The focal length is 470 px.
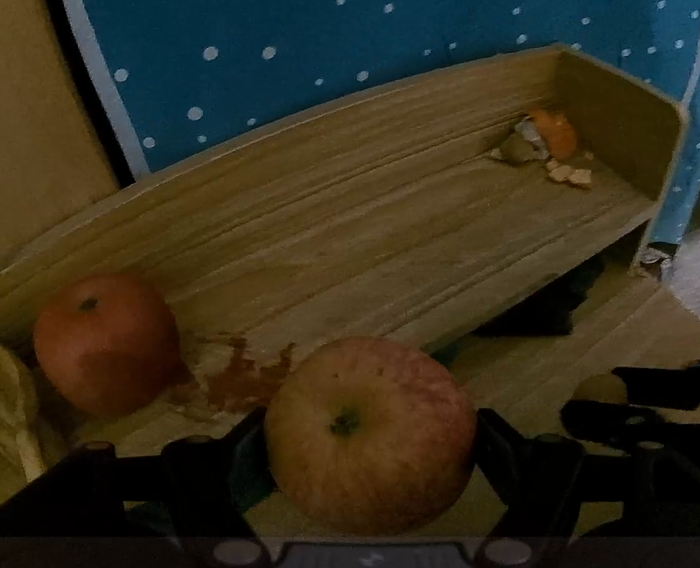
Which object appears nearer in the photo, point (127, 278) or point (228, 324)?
point (127, 278)

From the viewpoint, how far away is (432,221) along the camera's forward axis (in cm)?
26.2

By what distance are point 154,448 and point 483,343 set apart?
20.1 centimetres

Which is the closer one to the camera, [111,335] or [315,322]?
[111,335]

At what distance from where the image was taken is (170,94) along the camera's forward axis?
0.645 ft

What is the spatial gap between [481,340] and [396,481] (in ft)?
0.616

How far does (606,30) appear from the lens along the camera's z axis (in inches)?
10.34

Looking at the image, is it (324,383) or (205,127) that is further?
(205,127)

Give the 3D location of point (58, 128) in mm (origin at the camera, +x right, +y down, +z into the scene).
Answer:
(-135, -73, 174)

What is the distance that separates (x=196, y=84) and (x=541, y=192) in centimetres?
20.9

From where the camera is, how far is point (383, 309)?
227mm

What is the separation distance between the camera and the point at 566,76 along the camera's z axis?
276 millimetres

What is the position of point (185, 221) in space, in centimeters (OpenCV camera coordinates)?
(-8.4, -3.3, 22.6)

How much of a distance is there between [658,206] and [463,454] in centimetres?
25.0

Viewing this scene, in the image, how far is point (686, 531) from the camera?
0.053 meters

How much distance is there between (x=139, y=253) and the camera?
0.220m

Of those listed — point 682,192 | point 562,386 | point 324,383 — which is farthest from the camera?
point 682,192

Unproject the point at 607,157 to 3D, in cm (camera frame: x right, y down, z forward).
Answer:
(17.9, -9.1, 27.9)

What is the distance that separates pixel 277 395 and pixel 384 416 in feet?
0.112

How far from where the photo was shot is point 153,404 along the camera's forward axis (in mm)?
204

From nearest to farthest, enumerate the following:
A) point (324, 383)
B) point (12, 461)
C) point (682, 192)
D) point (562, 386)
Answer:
point (324, 383)
point (12, 461)
point (562, 386)
point (682, 192)

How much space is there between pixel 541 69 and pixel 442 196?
0.400 ft

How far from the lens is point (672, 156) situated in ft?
0.749
